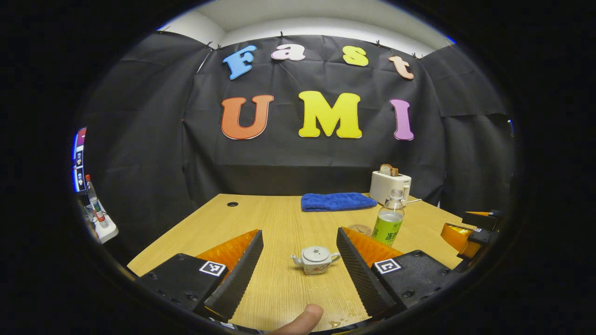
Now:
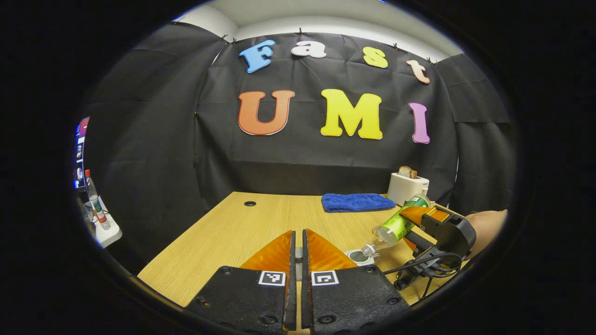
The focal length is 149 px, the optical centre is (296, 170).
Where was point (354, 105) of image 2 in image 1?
[331, 105]
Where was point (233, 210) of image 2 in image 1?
[216, 210]
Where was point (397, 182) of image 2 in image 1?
[378, 180]
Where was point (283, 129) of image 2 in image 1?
[263, 132]
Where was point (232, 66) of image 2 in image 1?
[216, 73]
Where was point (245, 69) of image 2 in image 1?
[228, 76]
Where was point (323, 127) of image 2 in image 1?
[301, 128]
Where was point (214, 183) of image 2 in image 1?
[202, 186]
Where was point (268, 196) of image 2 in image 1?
[251, 197]
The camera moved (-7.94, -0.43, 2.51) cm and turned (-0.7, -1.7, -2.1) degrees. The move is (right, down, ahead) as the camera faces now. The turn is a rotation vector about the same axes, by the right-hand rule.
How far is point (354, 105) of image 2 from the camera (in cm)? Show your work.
In image 1: (331, 105)
Lens distortion: too large to triangulate
Depth by eye ≈ 67.7 cm
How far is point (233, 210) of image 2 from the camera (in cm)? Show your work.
In image 1: (216, 210)
Lens distortion: too large to triangulate
Depth by eye ≈ 51.8 cm
